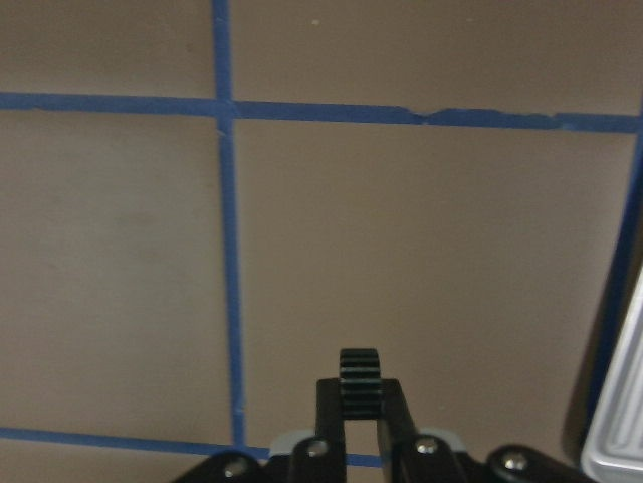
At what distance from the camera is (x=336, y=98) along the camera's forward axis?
0.270 metres

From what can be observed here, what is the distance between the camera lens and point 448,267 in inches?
11.60

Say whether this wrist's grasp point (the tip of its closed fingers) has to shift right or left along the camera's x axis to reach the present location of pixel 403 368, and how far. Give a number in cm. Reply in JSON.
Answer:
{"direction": "right", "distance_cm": 4.2}

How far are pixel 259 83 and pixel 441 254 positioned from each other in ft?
0.494

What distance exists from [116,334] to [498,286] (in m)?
0.259

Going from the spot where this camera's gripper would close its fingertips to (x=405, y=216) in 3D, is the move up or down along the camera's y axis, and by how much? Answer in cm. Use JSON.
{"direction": "up", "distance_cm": 7.3}

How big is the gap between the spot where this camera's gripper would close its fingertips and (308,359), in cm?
16.2

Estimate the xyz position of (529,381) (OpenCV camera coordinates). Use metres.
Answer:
(0.138, 0.094, 0.313)

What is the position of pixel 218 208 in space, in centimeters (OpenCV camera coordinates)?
(-6.6, -2.1, 29.3)

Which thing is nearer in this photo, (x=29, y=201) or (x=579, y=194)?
(x=579, y=194)

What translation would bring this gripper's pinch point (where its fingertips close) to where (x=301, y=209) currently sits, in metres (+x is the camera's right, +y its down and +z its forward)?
(-0.025, -0.077, 0.130)

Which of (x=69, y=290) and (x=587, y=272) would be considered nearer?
(x=587, y=272)

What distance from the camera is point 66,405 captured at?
0.344 metres

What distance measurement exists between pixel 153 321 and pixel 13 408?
0.139 m

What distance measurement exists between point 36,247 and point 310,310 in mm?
187

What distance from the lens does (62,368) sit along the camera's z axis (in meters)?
0.335

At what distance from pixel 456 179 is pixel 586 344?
140 millimetres

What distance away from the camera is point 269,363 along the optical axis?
322 millimetres

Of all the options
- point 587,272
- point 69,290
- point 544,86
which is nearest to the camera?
point 544,86

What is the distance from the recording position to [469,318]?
30.3 centimetres

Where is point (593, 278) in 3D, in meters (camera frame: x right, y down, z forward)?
(0.168, 0.023, 0.290)

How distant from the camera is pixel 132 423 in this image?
13.55 inches

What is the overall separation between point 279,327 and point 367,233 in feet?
0.286

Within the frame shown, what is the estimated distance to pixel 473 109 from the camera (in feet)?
0.876

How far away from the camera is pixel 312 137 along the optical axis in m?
0.277

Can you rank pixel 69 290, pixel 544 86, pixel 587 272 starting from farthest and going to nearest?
1. pixel 69 290
2. pixel 587 272
3. pixel 544 86
